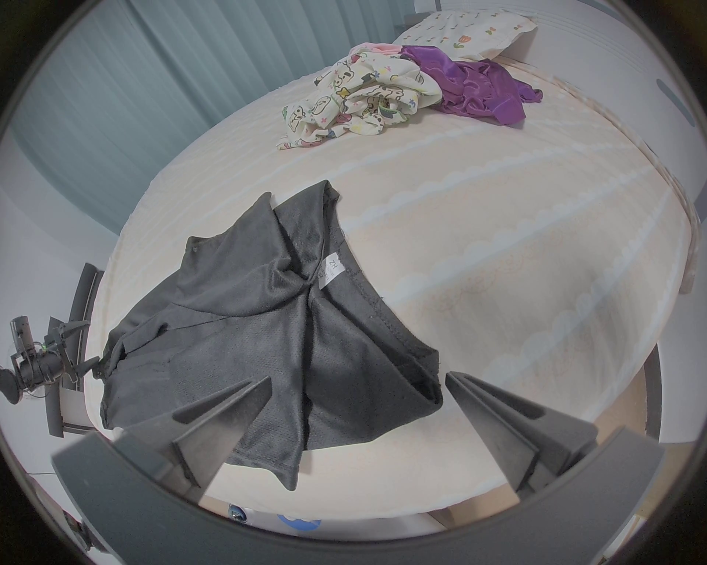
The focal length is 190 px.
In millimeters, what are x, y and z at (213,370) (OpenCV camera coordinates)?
(-119, 75, 131)

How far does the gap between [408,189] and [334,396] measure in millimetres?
180

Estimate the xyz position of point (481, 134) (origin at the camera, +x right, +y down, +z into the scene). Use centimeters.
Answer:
(16.3, -18.8, 17.5)

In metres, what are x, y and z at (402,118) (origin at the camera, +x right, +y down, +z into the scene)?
(0.064, -0.213, 0.196)

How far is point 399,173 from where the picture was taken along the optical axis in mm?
176

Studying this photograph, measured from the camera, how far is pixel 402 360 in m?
0.107

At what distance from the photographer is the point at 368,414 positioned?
3.91 inches

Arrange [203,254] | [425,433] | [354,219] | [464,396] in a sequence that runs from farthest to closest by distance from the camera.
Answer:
1. [203,254]
2. [354,219]
3. [425,433]
4. [464,396]

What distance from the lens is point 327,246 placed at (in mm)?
159

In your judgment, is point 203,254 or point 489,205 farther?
point 203,254

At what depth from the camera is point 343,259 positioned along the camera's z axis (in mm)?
151

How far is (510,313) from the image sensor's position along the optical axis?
10.3 cm

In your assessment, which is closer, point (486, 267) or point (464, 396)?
point (464, 396)

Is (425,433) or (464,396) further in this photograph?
(425,433)

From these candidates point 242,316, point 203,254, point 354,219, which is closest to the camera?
point 242,316

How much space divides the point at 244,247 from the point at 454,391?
20.8 centimetres

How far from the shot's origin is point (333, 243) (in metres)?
0.159

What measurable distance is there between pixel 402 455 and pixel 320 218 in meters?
0.191

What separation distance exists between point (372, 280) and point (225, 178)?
0.355 m

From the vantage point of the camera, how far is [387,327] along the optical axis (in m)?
0.120

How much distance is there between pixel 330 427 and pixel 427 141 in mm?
295

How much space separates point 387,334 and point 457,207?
0.121 metres

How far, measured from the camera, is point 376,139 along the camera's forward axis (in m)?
0.211
